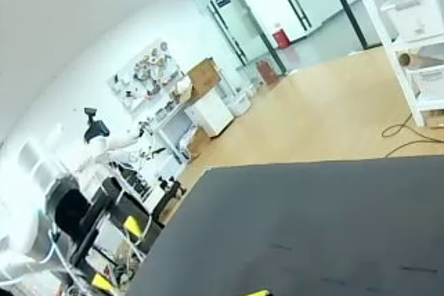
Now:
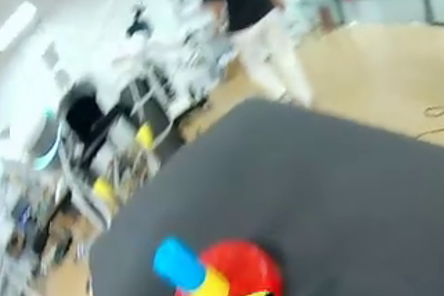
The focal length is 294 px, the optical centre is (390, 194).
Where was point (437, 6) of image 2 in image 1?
[366, 29]
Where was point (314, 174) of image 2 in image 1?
[272, 223]
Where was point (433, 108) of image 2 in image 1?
[389, 128]
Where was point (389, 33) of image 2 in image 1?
[330, 70]
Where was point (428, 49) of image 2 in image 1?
[369, 73]
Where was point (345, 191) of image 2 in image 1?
[300, 230]
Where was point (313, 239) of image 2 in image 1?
[282, 282]
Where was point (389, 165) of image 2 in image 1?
[334, 193]
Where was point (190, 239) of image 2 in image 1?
out of view
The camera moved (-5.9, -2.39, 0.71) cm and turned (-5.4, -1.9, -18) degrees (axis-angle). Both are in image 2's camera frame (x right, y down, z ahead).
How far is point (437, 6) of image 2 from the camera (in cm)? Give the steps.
Match in image 1: (366, 29)
Lens distortion: too large to triangulate
Depth ≈ 309.9 cm
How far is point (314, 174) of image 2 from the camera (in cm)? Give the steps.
Match in image 1: (272, 223)
Lens distortion: too large to triangulate
Depth ≈ 46.1 cm
